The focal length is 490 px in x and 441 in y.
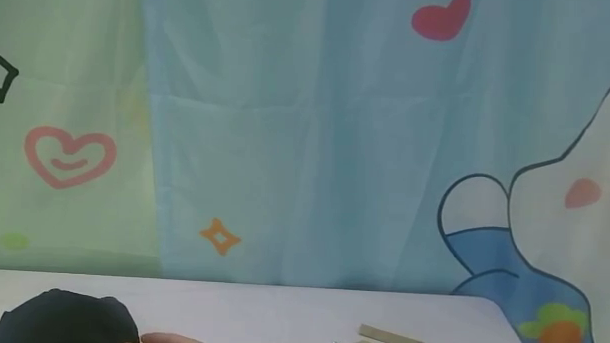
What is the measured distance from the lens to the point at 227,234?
71.4 centimetres

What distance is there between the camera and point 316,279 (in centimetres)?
78.1

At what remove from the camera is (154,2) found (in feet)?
1.754

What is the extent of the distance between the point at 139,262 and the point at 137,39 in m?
0.375

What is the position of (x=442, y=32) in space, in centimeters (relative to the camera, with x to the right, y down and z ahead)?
(14.0, -16.3, 61.3)

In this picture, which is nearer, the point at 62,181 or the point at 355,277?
the point at 62,181

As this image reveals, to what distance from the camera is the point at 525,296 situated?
738mm

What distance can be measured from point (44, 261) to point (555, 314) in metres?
0.743

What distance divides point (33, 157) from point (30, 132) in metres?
0.039

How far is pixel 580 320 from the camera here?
28.67 inches

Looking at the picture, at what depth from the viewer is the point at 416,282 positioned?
0.818 metres

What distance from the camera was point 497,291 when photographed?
80.7 cm

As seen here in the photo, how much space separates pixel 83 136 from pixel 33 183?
11.8 cm

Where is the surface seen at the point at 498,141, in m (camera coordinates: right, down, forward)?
(0.222, -0.035, 0.677)

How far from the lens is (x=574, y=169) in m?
0.672

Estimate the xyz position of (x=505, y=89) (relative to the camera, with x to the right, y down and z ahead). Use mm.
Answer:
(213, -96, 637)

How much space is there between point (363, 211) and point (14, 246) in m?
0.531

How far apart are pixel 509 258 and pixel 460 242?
0.070 meters

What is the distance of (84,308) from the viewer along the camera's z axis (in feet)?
1.778
